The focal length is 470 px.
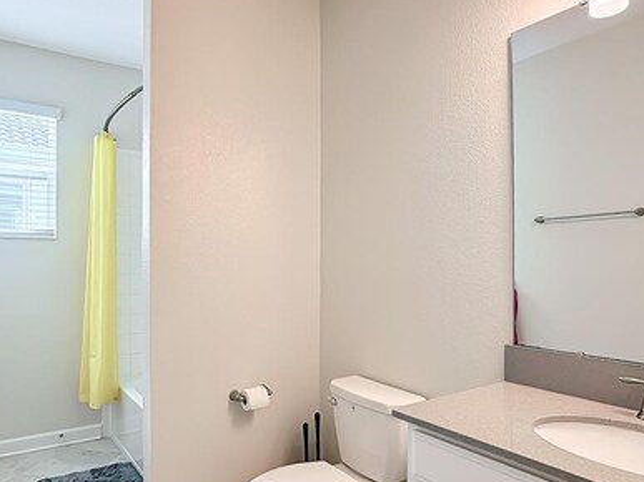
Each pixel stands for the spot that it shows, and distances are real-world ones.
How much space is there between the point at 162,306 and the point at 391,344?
0.96m

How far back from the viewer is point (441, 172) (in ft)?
5.87

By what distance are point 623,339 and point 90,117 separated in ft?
10.5

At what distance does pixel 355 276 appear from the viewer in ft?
7.08

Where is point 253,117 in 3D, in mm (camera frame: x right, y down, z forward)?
(-326, -570, 2171)

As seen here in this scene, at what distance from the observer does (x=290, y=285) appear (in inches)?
89.7

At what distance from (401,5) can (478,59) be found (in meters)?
0.48

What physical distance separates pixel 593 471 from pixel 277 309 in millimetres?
1510

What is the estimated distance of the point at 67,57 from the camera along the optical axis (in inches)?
120

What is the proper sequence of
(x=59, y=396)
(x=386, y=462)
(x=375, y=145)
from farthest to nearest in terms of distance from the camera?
(x=59, y=396) → (x=375, y=145) → (x=386, y=462)

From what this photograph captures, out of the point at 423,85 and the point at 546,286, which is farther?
the point at 423,85

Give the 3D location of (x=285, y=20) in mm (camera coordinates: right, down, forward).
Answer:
(-190, -1066, 2309)

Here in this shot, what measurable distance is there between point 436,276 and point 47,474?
2.42 meters

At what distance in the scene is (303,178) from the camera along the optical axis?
7.68ft

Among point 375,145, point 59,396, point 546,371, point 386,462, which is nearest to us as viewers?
point 546,371

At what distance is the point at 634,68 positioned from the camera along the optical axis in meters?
1.36

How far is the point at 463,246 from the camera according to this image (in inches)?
67.4

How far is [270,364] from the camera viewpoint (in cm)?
219

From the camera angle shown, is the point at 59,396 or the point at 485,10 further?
the point at 59,396

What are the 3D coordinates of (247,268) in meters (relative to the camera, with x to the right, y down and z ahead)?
(-0.35, 0.13, 2.13)

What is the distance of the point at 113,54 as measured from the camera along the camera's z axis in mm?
3064

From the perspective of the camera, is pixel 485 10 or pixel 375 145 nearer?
pixel 485 10

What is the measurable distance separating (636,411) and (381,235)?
1043mm
